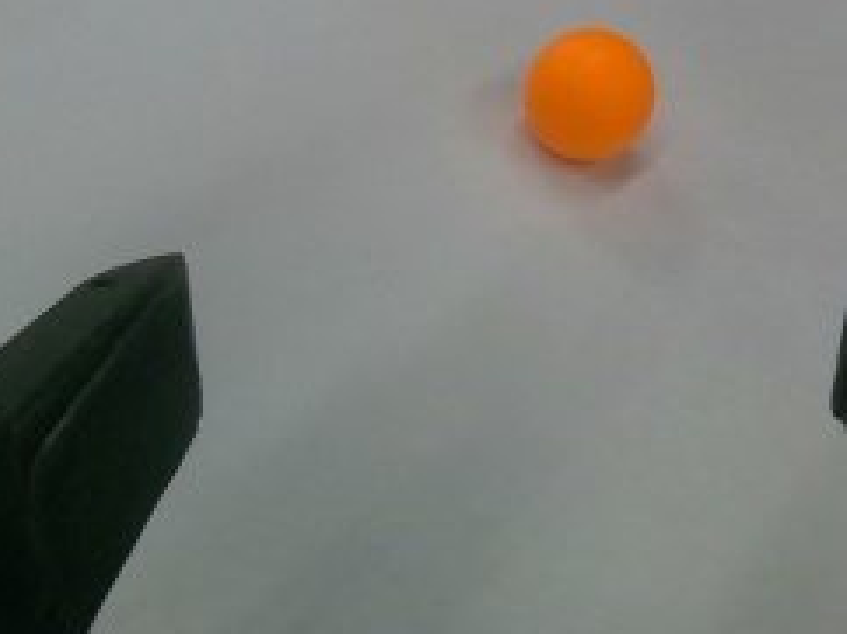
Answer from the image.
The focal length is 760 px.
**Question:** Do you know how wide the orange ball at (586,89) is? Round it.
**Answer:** 4 cm.

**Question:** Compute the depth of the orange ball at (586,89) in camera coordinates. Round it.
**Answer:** 22 cm.

